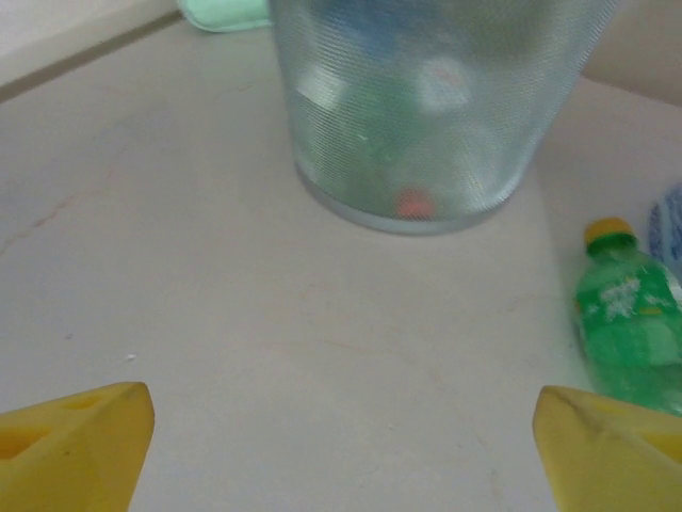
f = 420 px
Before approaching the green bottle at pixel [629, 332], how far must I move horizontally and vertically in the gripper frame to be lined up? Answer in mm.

right by 156 and down by 66

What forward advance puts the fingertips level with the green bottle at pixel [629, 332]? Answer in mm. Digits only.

116

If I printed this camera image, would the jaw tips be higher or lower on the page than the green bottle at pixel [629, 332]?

lower

